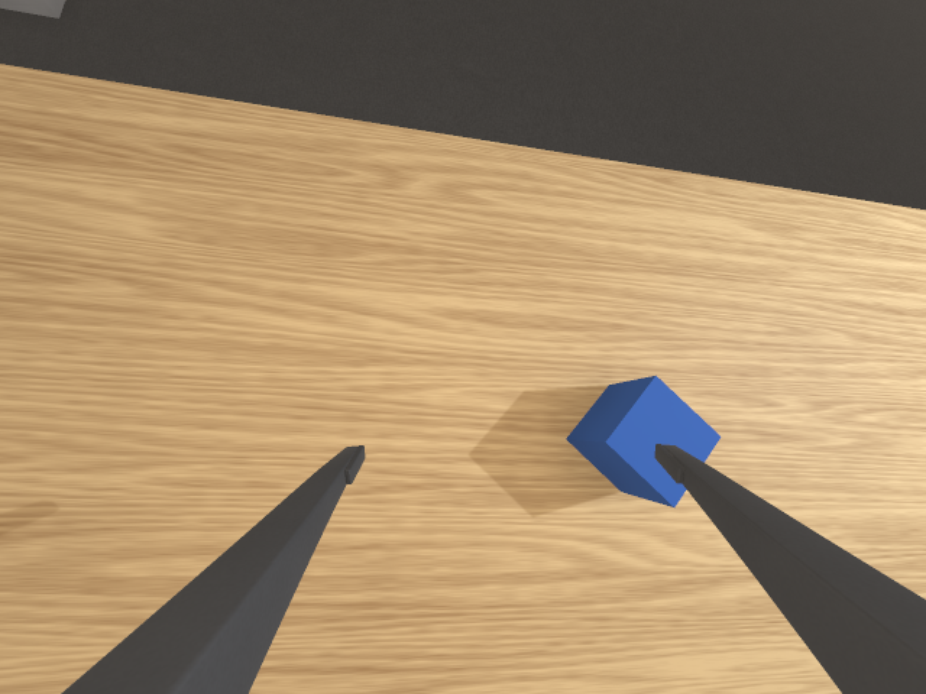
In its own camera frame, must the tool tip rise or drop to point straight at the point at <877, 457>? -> down
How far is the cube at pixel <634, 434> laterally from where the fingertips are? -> right by 8.9cm
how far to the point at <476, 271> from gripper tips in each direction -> left by 1.0cm, up by 4.9cm, forward by 19.6cm
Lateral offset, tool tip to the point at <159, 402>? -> left by 21.8cm
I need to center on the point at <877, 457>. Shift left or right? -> right
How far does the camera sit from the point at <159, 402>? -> 24.7cm
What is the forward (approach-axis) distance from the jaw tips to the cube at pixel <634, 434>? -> 10.4cm
